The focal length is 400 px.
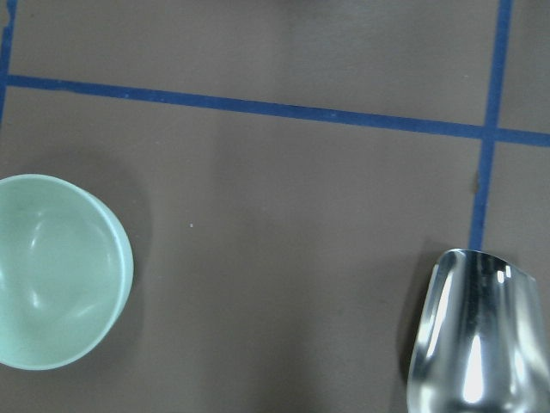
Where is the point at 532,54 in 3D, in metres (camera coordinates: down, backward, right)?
(-0.115, -0.301, 0.195)

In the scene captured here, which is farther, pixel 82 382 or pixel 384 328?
pixel 82 382

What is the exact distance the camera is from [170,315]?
0.325 m

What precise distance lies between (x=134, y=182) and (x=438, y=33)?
10.59 inches

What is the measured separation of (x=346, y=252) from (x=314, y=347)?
0.260 ft

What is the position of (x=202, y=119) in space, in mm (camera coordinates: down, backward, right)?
(-70, -323, -60)

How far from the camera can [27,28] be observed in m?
0.337

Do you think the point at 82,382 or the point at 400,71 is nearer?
the point at 400,71

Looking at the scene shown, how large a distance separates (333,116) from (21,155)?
26.5 cm

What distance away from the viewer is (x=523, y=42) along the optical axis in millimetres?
302

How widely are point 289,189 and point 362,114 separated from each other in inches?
3.24

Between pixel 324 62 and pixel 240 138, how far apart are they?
9.0 cm

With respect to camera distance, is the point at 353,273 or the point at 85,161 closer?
the point at 353,273

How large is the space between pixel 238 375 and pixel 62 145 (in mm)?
240

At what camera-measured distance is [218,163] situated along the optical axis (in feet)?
1.056

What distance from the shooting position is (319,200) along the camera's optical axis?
0.315m

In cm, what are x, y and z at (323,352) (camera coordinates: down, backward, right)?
(11.6, -31.3, 3.7)

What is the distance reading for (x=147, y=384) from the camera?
1.068 feet

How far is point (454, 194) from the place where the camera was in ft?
1.001

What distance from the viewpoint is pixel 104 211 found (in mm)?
302

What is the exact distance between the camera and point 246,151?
0.320m
